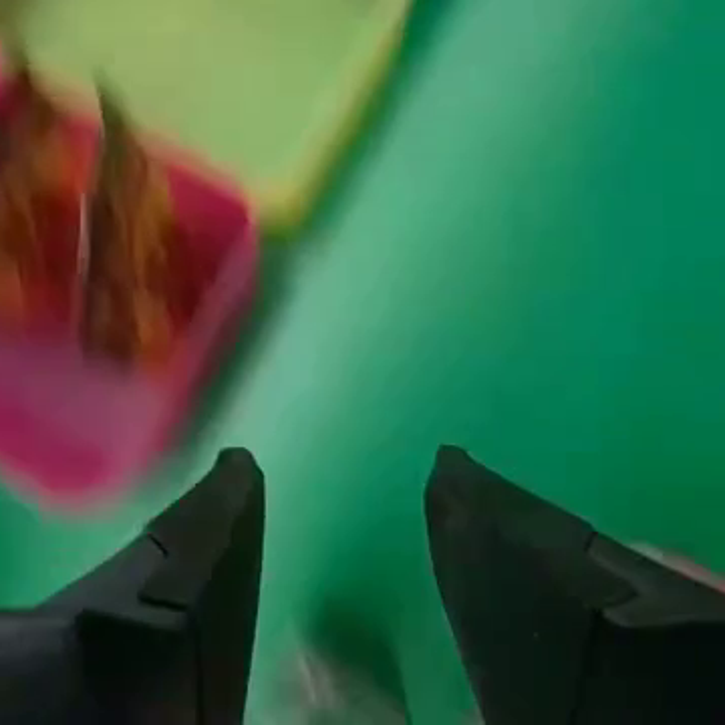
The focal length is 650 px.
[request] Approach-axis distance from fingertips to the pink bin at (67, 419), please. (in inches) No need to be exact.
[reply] 7
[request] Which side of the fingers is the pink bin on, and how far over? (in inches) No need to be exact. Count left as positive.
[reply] +4
